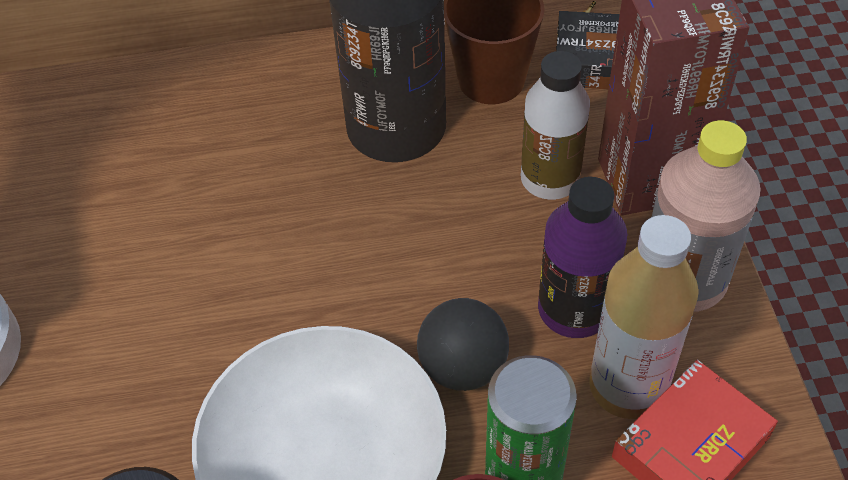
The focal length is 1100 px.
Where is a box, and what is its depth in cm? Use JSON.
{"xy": [695, 431], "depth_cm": 75.7}
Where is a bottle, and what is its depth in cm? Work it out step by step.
Location: (555, 127)
Endpoints: (524, 122), (586, 127)
Apparent size = sqrt((586 - 524)**2 + (127 - 122)**2) = 62 px
True size ~ 4.8 cm
Depth = focal length * true size / apparent size = 1100 * 4.8 / 62 = 85.2 cm
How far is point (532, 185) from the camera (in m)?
0.911
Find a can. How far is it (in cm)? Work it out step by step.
Location: (529, 419)
Endpoints: (487, 416), (572, 419)
Apparent size = sqrt((572 - 487)**2 + (419 - 416)**2) = 85 px
True size ~ 5.1 cm
Depth = focal length * true size / apparent size = 1100 * 5.1 / 85 = 66.0 cm
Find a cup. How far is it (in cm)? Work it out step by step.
Location: (492, 60)
Endpoints: (452, 52), (532, 52)
Apparent size = 532 - 452 = 80 px
True size ~ 6.8 cm
Depth = focal length * true size / apparent size = 1100 * 6.8 / 80 = 93.5 cm
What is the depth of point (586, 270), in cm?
76.3
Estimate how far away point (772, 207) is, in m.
1.670
